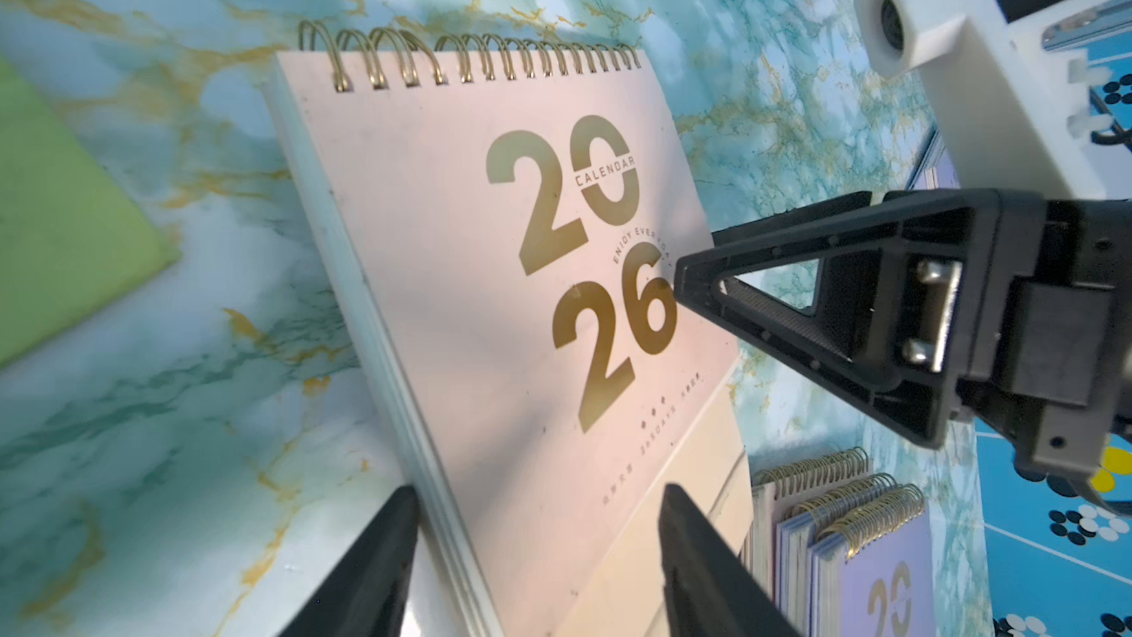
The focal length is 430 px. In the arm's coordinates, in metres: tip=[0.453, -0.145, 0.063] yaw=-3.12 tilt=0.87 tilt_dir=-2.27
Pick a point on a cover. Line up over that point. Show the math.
Cover: at (529, 313)
Where the gripper would land: (500, 491)
Error right in the picture ≈ 0.013 m
Error up in the picture ≈ 0.040 m
Picture right, in the arm's axes = (cos(yaw), sin(yaw)) = (cos(-3.12), sin(-3.12)) = (-1.000, -0.022)
Picture up, in the arm's axes = (-sin(yaw), cos(yaw)) = (0.022, -1.000)
Move = error right · picture right + error up · picture up = 0.013 · (-1.000, -0.022) + 0.040 · (0.022, -1.000) = (-0.012, -0.040) m
Target = tip + move = (0.453, -0.145) + (-0.012, -0.040) = (0.441, -0.185) m
Length of the move = √((-0.012)² + (-0.040)²) = 0.042 m
Already lined up (within 0.02 m)? 0.042 ≥ 0.02, so no
